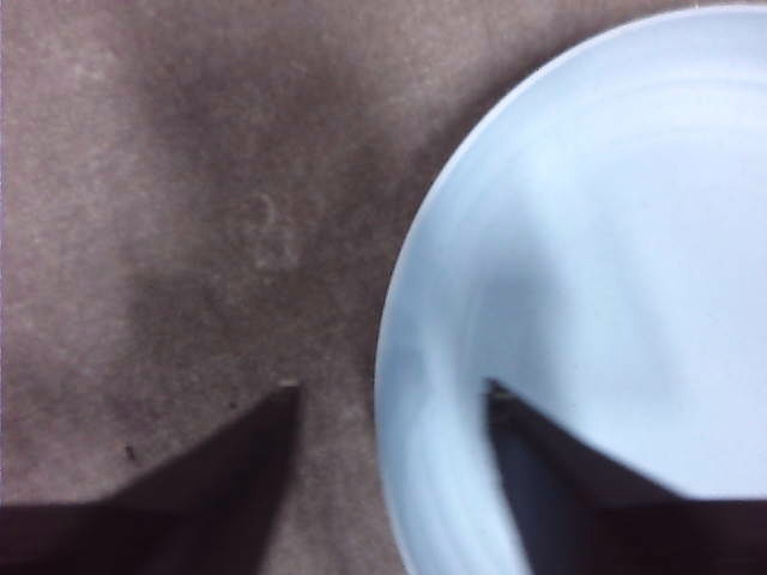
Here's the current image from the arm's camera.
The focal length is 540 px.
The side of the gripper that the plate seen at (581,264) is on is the right.
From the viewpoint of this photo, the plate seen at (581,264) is sixteen centimetres away.
